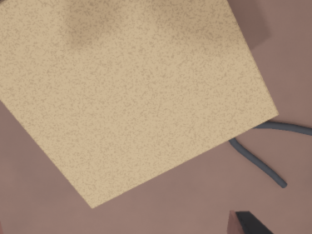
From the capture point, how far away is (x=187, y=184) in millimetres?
344

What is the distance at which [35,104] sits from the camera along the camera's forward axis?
0.665 feet

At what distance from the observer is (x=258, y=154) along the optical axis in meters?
0.337

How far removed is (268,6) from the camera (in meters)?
0.284

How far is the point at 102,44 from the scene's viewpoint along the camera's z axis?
0.633ft

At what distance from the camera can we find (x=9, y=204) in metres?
0.336

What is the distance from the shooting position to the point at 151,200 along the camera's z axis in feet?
1.143

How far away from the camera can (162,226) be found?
0.363m
